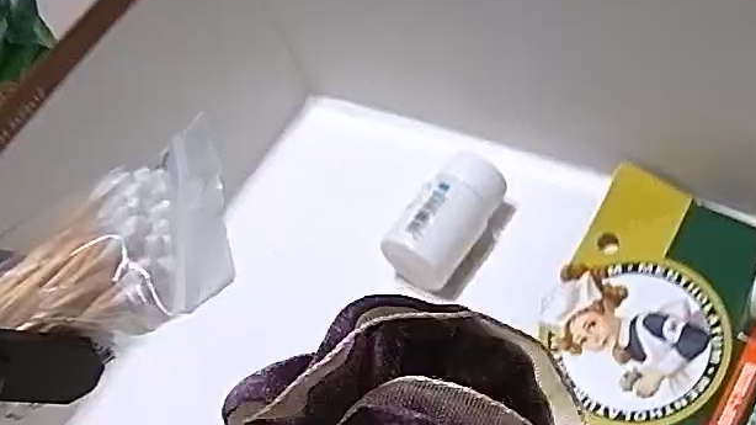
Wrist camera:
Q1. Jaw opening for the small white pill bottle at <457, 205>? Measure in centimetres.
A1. about 2.7 centimetres

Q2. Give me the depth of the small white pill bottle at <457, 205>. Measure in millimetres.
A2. about 320 millimetres

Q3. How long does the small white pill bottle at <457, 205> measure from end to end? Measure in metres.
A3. about 0.052 metres

